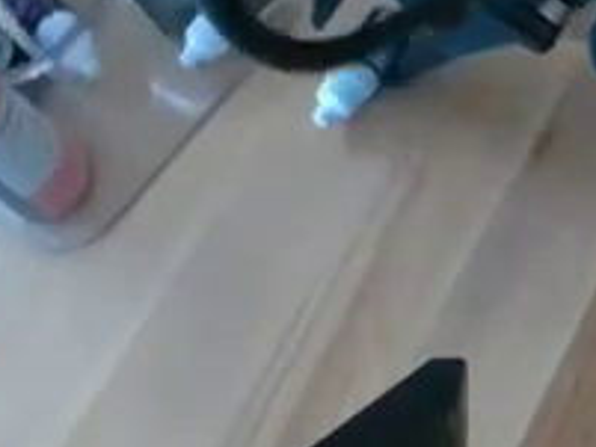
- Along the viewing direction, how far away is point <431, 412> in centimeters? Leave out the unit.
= 8.8
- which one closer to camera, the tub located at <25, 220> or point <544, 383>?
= point <544, 383>
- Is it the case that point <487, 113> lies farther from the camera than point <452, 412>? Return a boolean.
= true
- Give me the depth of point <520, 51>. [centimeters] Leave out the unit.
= 34.9
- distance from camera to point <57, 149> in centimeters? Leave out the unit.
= 35.9
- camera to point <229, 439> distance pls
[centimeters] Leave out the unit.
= 32.3
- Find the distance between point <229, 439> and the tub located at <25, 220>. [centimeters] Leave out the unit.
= 11.0
